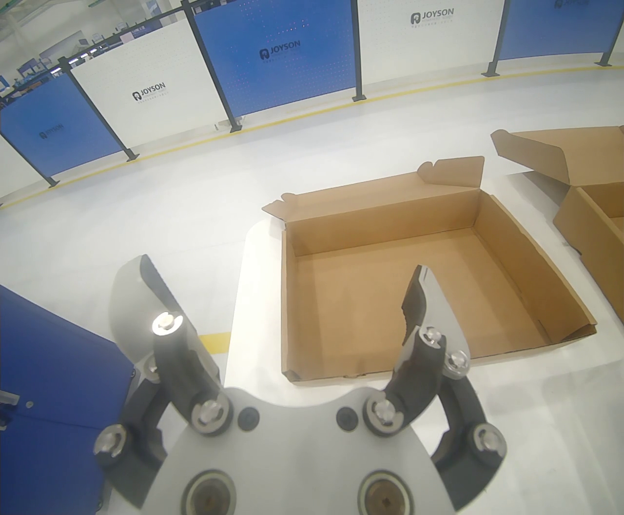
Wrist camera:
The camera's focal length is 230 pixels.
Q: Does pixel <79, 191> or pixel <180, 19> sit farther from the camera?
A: pixel <79, 191>
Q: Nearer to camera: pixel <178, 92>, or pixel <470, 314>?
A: pixel <470, 314>
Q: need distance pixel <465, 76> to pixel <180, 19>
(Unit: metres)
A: 3.09 meters
